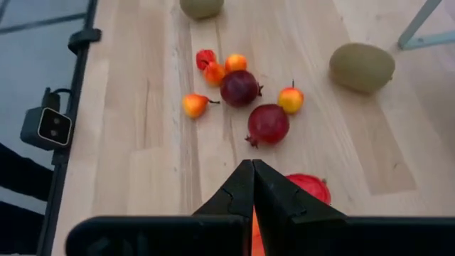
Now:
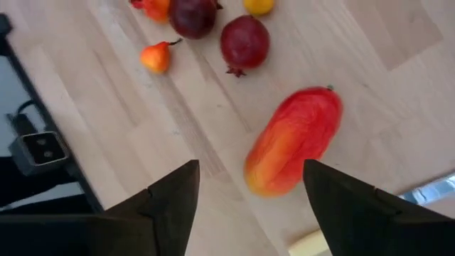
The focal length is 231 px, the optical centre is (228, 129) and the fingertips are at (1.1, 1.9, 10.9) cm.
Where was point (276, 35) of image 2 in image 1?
[293, 131]
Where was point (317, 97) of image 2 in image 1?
[314, 183]
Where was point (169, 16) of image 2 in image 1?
[220, 83]
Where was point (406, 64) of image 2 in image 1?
[386, 196]
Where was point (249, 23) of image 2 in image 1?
[278, 111]
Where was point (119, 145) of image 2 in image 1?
[118, 158]
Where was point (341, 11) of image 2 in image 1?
[346, 137]
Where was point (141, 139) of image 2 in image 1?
[142, 162]
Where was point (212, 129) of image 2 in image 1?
[208, 180]
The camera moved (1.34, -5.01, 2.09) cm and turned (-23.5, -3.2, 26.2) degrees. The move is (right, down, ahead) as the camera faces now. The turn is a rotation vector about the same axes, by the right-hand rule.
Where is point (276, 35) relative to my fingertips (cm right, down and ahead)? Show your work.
Match in image 1: (293, 131)
Lens distortion: small
Corrected for the turn = (293, 131) rotated by (23.5, 3.2, -26.2) degrees = (285, -4)
Shift in y = -4 − 35 = -39 px
Pixels from centre = -4 − 129 = -133 px
Depth = (focal length × move down − pixels from centre × move ahead) / shift = (231 × (-5.01) − (-133) × 2.09) / (-39) = (-1157.31 − (-277.97)) / (-39) = -879.34 / (-39) = 22.5 cm
Right of the camera = (x − centre x) × depth / focal length = (276 − 228) × 22.5 / 231 = 4.7 cm
Down from the camera = (y − centre y) × depth / focal length = (35 − 129) × 22.5 / 231 = -9.2 cm
From the fingertips = (right, down, depth) − fingertips = (4.7, -9.2, 22.5) − (1.1, 1.9, 10.9) = (3.6, -11.1, 11.6) cm
If I closed now, would that point be between the fingertips? no
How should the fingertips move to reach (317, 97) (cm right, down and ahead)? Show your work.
Match in image 1: (314, 183)
Lens distortion: small
Corrected for the turn = (314, 183) rotated by (23.5, 3.2, -26.2) degrees = (325, 41)
Shift in y = 41 − 97 = -56 px
Pixels from centre = 41 − 129 = -88 px
Depth = (focal length × move down − pixels from centre × move ahead) / shift = (231 × (-5.01) − (-88) × 2.09) / (-56) = (-1157.31 − (-183.92)) / (-56) = -973.39 / (-56) = 17.4 cm
Right of the camera = (x − centre x) × depth / focal length = (317 − 228) × 17.4 / 231 = 6.7 cm
Down from the camera = (y − centre y) × depth / focal length = (97 − 129) × 17.4 / 231 = -2.4 cm
From the fingertips = (right, down, depth) − fingertips = (6.7, -2.4, 17.4) − (1.1, 1.9, 10.9) = (5.6, -4.3, 6.5) cm
If I closed now, would that point be between the fingertips? no
